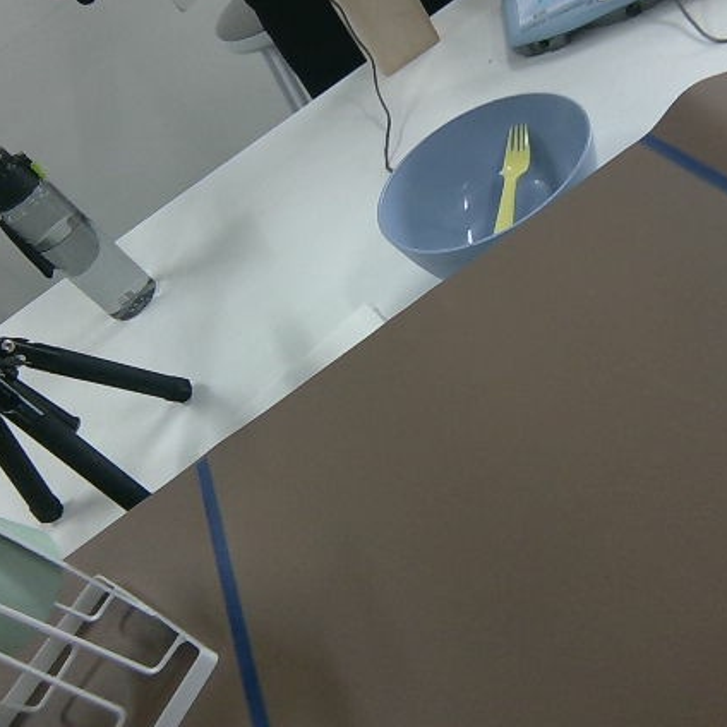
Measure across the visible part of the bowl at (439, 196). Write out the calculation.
Physical size ≈ 18.0 cm
Edges: (390, 241), (578, 105)
Size in the image = √((578 - 390)² + (241 - 105)²) = 232 px
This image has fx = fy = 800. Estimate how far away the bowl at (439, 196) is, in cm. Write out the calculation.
Depth = focal length · physical size / size in the image = 800 · 18.0 / 232 = 62.1 cm
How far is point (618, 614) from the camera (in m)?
0.378
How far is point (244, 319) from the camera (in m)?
0.795
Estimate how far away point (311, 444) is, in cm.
52.6
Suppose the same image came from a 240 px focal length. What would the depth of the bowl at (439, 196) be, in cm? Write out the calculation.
Depth = focal length · physical size / size in the image = 240 · 18.0 / 232 = 18.6 cm
